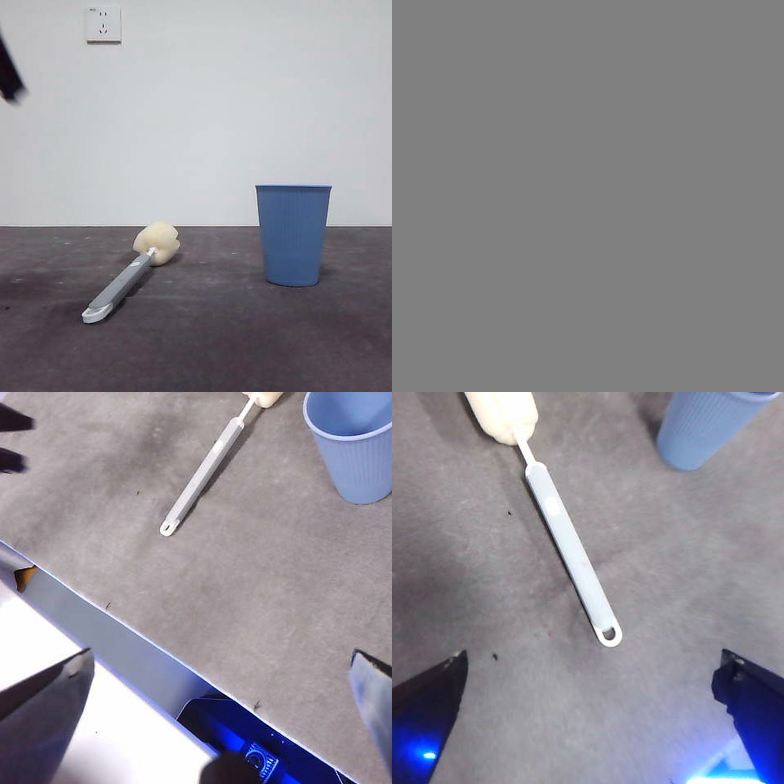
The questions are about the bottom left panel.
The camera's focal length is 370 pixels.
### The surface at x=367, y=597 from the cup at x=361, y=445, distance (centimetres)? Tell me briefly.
Straight-line distance, the surface at x=367, y=597 to the cup at x=361, y=445: 13.0cm.

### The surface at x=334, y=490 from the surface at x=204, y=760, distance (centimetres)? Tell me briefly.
Straight-line distance, the surface at x=334, y=490 to the surface at x=204, y=760: 29.2cm.

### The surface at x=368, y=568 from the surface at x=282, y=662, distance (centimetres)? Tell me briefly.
Straight-line distance, the surface at x=368, y=568 to the surface at x=282, y=662: 11.7cm.

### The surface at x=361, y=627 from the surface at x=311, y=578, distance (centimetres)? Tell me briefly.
Straight-line distance, the surface at x=361, y=627 to the surface at x=311, y=578: 6.6cm.

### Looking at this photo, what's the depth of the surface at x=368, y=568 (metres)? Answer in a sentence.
The surface at x=368, y=568 is at a depth of 0.327m.

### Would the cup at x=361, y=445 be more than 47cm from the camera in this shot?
no

